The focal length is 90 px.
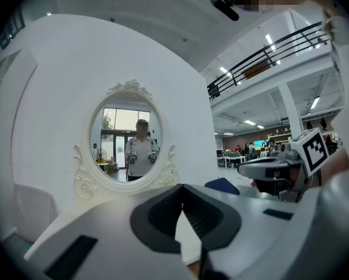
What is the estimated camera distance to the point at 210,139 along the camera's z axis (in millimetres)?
854

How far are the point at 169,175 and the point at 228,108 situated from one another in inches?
120.55

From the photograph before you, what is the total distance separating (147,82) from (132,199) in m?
0.736

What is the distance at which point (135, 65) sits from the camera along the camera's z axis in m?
0.573

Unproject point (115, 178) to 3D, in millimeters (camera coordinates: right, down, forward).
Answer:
(-340, 222, 459)

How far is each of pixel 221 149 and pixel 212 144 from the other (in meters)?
5.206

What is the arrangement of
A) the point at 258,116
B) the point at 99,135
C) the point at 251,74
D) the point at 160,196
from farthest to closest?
the point at 258,116 > the point at 251,74 > the point at 99,135 > the point at 160,196

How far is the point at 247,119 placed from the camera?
13.079 ft

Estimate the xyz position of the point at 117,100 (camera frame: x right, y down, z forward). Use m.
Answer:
(-0.365, -0.247, 0.507)

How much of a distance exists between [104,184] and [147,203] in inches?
20.72

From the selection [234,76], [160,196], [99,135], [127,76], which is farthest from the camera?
[234,76]

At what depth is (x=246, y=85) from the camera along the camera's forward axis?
1731 millimetres

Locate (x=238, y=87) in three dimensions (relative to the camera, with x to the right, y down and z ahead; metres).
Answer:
(1.735, -1.455, 1.964)

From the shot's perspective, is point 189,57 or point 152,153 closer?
point 152,153

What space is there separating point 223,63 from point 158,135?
5371 millimetres

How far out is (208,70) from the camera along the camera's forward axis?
3.951 metres

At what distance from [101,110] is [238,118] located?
16.681 ft

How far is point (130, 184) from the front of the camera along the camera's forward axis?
1.574 feet

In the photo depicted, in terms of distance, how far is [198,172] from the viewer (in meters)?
0.719

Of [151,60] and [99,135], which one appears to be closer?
[99,135]

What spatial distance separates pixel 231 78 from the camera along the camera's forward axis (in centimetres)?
239.5

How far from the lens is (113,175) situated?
1.503 ft

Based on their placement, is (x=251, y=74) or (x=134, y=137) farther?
(x=251, y=74)
